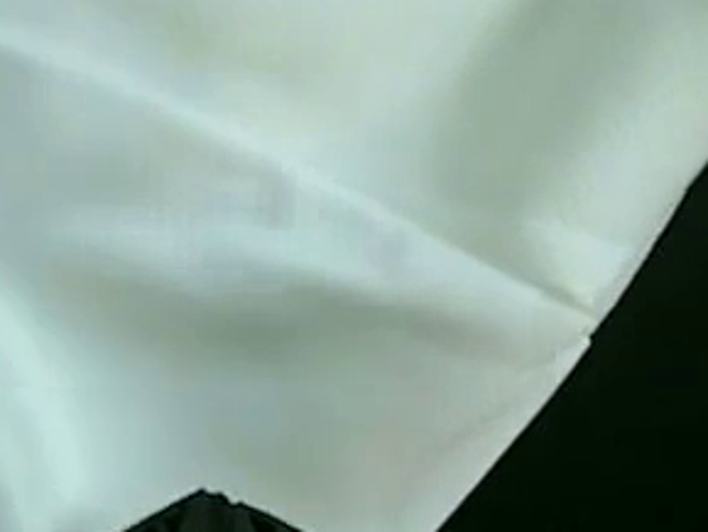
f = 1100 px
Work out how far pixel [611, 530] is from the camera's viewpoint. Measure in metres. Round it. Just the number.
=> 0.15
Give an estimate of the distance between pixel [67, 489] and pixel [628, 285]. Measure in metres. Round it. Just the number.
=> 0.07
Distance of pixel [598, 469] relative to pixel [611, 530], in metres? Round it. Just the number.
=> 0.01
